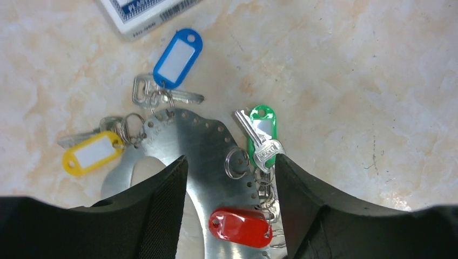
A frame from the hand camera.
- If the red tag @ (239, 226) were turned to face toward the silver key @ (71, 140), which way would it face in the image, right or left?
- Left
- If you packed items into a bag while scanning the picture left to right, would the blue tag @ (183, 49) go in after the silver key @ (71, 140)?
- Yes
